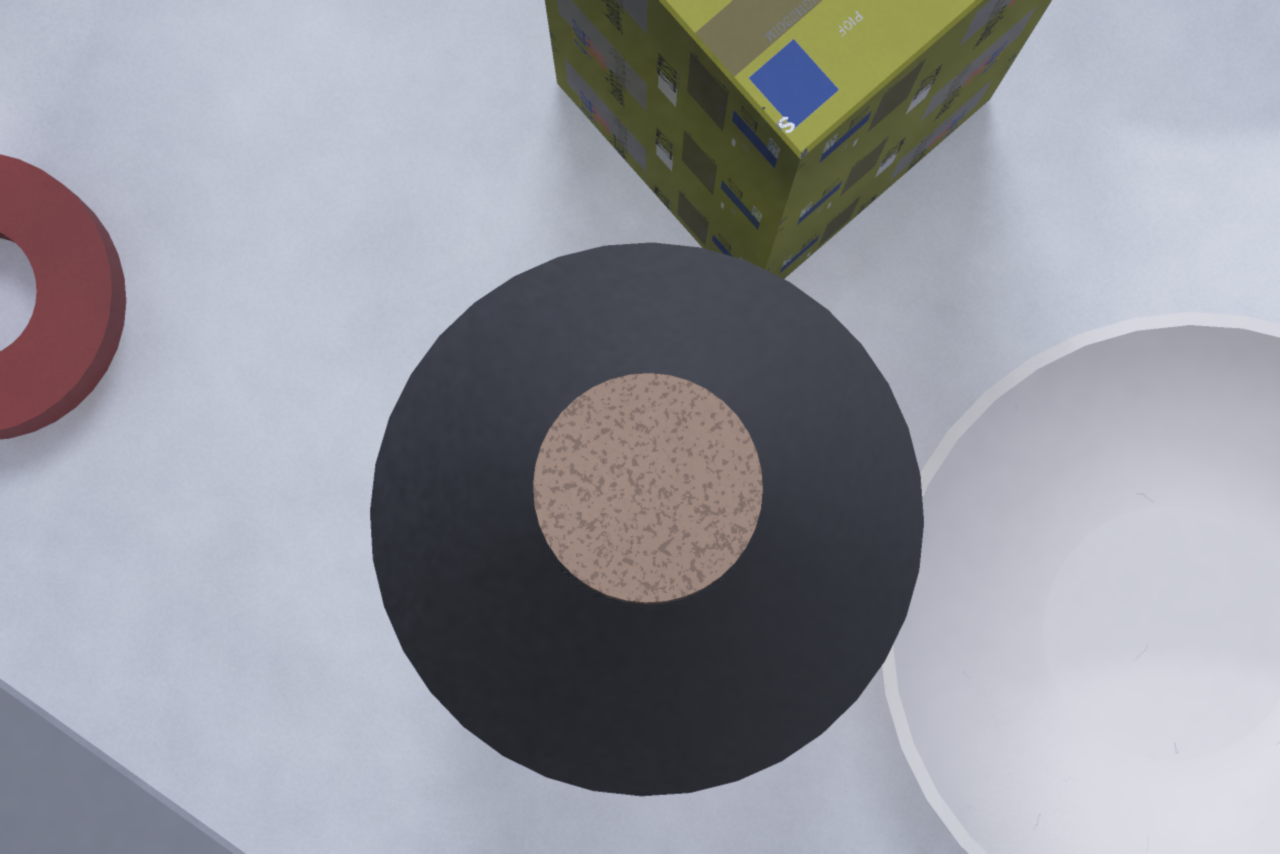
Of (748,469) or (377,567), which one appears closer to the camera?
(748,469)

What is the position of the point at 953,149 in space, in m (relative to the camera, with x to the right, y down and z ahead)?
(0.077, -0.068, 0.684)

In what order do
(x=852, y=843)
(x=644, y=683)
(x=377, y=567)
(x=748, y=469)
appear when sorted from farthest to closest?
(x=852, y=843)
(x=377, y=567)
(x=644, y=683)
(x=748, y=469)

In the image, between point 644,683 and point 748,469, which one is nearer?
point 748,469

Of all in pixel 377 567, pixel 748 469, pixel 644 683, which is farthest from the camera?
pixel 377 567

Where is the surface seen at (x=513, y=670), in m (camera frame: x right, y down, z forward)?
(-0.019, 0.036, 0.418)

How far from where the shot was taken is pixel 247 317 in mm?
681

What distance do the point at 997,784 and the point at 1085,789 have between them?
0.03 metres

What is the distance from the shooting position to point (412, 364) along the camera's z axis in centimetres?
68.0

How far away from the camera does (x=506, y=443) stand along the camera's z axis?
40.4 centimetres

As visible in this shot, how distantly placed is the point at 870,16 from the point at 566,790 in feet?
0.83

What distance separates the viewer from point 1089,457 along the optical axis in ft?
2.19

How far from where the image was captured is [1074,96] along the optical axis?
685mm

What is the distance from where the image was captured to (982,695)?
2.171 ft

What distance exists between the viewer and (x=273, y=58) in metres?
0.69

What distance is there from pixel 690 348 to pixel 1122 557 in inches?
11.37

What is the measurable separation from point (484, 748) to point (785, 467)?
0.942 ft

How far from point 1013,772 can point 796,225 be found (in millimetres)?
155

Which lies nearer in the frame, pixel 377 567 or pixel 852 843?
pixel 377 567

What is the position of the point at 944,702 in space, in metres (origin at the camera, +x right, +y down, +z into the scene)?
(0.071, 0.064, 0.651)

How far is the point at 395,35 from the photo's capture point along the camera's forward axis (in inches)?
27.02

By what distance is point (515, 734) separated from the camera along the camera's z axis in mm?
433

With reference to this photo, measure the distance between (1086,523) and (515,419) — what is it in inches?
11.66
